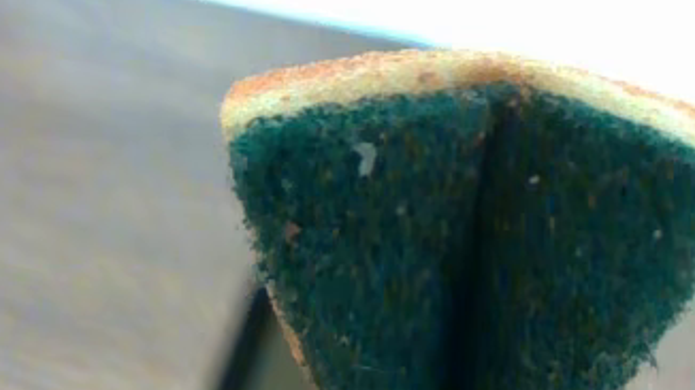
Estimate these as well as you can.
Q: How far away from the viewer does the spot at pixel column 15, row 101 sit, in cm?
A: It's roughly 47.3 centimetres from the lens.
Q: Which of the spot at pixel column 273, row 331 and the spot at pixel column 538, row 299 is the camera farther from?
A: That's the spot at pixel column 273, row 331.
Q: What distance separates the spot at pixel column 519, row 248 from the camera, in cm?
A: It's 6.3 centimetres away.
